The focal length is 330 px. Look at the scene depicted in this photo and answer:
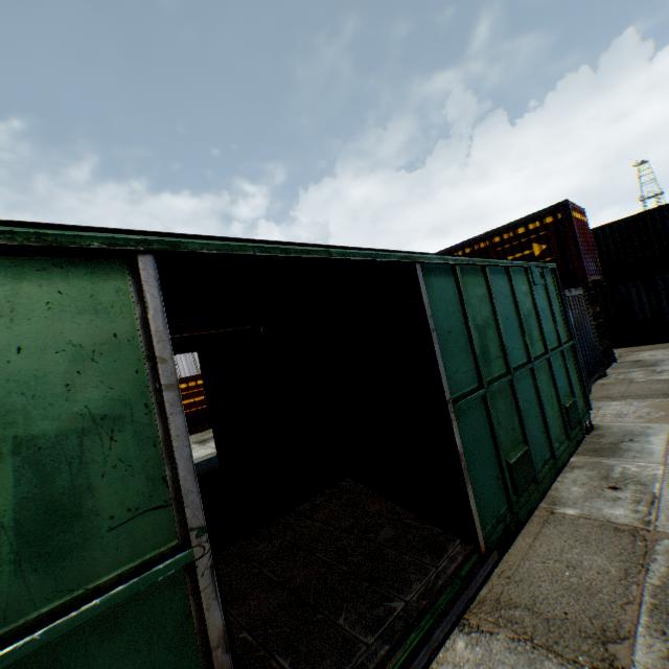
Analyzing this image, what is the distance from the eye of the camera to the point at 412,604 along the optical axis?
2.81 metres

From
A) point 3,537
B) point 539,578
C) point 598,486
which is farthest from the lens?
point 598,486

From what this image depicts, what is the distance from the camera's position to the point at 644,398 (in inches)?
315

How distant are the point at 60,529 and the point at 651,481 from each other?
651 centimetres

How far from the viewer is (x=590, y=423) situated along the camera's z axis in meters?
6.80

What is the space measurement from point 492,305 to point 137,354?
4.39 m

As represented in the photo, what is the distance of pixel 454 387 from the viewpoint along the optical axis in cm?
367

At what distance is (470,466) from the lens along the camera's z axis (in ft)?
11.8

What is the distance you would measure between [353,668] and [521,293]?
209 inches

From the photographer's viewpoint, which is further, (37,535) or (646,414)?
(646,414)

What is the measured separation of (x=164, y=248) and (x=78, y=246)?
379 mm

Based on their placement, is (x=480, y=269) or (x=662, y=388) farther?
(x=662, y=388)

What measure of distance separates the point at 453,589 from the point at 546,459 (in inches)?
114

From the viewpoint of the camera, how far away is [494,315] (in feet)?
15.3

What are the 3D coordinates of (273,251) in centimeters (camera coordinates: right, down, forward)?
(-42, -57, 231)

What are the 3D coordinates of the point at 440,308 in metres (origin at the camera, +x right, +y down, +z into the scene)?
(1.20, -0.29, 3.78)

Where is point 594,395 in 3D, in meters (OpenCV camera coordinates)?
(7.09, 1.67, 9.12)

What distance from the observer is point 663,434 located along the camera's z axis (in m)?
5.95

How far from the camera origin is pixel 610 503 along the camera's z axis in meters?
4.32

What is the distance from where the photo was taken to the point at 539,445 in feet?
16.2

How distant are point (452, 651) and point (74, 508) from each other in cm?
316

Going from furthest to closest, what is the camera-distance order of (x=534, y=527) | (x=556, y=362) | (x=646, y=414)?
(x=646, y=414)
(x=556, y=362)
(x=534, y=527)

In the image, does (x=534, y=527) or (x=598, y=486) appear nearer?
(x=534, y=527)
